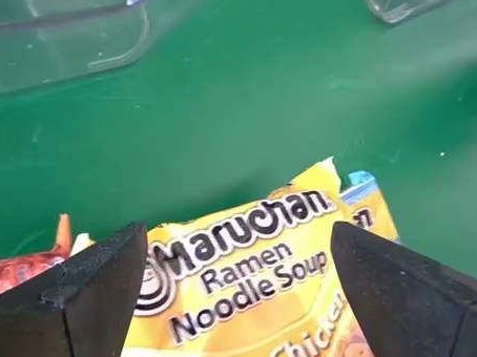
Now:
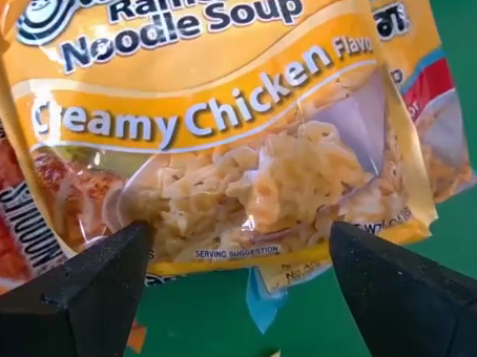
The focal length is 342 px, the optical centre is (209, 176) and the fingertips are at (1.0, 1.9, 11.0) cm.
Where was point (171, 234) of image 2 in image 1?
out of view
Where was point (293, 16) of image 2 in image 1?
[323, 267]
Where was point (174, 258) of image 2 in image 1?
out of view
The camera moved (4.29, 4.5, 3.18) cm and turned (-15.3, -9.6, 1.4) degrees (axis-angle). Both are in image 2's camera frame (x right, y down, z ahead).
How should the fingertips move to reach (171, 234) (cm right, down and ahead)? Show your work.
Match in image 1: out of view, so can't triangulate
Depth by eye ≈ 10.4 cm
Right of the camera = (x − centre x) × depth / focal length = (171 − 209) × 10.4 / 342 = -1.2 cm
Down from the camera = (y − centre y) × depth / focal length = (234 − 176) × 10.4 / 342 = 1.8 cm
From the fingertips = (right, down, depth) − fingertips = (-1.2, 1.8, 10.4) − (1.0, 1.9, 11.0) = (-2.2, -0.1, -0.6) cm
Between the fingers? maybe
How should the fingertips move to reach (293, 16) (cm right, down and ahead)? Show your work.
Match in image 1: (323, 267)
Lens distortion: small
Without the rotation = (323, 267) rotated by (15.3, 9.6, -1.4) degrees = (387, 173)
Shift in y = 173 − 16 = 157 px
Pixels from centre = 173 − 176 = -3 px
Depth = (focal length × move down − pixels from centre × move ahead) / shift = (342 × 4.5 − (-3) × 3.18) / 157 = (1539 − (-9.54)) / 157 = 1548.54 / 157 = 9.9 cm
Right of the camera = (x − centre x) × depth / focal length = (293 − 209) × 9.9 / 342 = 2.4 cm
Down from the camera = (y − centre y) × depth / focal length = (16 − 176) × 9.9 / 342 = -4.6 cm
From the fingertips = (right, down, depth) − fingertips = (2.4, -4.6, 9.9) − (1.0, 1.9, 11.0) = (1.4, -6.5, -1.1) cm
Between the fingers? no
